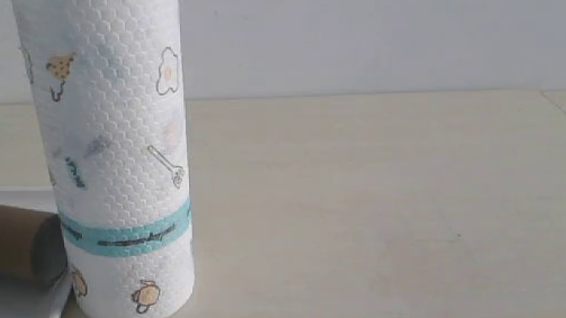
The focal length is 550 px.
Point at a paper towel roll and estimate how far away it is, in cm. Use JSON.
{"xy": [98, 36], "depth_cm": 26.3}
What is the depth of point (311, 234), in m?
0.45
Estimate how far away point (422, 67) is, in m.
0.67
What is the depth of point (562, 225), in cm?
45.8
